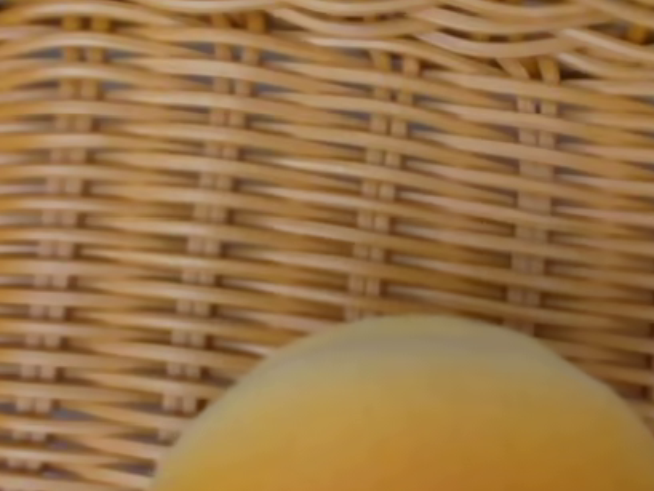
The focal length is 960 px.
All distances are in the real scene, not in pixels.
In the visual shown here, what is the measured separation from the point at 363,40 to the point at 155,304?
0.055m

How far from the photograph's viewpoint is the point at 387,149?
159 mm

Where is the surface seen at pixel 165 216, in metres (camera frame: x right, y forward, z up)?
(-0.027, 0.161, 0.005)

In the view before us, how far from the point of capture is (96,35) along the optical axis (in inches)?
6.31

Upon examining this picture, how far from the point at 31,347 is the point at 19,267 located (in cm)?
1.3

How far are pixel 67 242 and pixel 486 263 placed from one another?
0.069 meters

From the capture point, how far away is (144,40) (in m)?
0.161

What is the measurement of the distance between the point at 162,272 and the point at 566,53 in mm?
75

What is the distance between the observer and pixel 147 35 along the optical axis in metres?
0.161

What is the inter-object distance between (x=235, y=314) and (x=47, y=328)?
0.103 feet

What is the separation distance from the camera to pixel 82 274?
0.532 ft

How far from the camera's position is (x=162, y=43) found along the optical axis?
16.1 centimetres

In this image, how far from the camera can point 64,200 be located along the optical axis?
0.532 feet

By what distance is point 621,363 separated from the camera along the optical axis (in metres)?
0.158

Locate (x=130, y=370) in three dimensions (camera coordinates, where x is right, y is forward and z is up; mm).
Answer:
(-33, 162, -21)

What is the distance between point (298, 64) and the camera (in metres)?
0.160

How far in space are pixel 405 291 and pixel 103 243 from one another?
1.99 inches

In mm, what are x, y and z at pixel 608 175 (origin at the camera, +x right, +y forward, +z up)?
(46, 158, 12)
